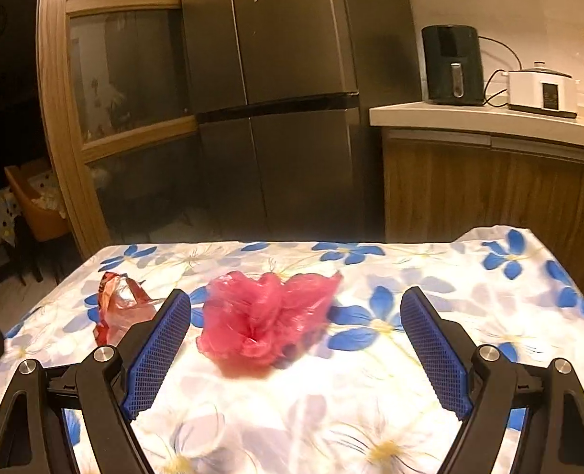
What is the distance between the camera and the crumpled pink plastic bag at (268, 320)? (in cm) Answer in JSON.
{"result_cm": 19.9}
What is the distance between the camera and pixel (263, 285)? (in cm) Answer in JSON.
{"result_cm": 20.1}
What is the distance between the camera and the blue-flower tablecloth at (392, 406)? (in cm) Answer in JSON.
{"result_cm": 17.6}
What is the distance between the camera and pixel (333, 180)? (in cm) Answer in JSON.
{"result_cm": 80.3}
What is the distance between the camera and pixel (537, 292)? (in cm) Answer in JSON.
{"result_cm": 25.1}
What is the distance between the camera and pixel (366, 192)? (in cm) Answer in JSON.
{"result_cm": 82.1}
